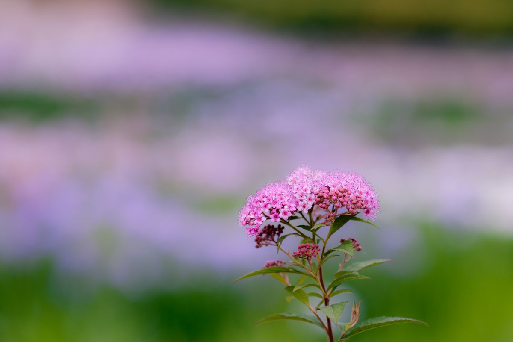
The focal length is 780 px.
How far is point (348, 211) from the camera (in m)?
0.443
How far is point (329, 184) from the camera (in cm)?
45.4
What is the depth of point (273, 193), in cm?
45.5
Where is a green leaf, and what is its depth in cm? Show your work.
Position in the image: (380, 324)
Endpoints: (343, 336), (426, 323)
Size in pixels = √((426 − 343)² + (336 − 323)²) = 84 px
True size ≈ 4.7 cm
Distance = focal length × true size ÷ size in pixels = 780 × 4.7 ÷ 84 = 43.6 cm
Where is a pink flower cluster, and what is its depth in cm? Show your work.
Position in the image: (309, 196)
Endpoints: (243, 206), (372, 188)
Size in pixels = √((372 − 243)² + (206 − 188)²) = 130 px
True size ≈ 7.6 cm
Distance = focal length × true size ÷ size in pixels = 780 × 7.6 ÷ 130 = 45.6 cm
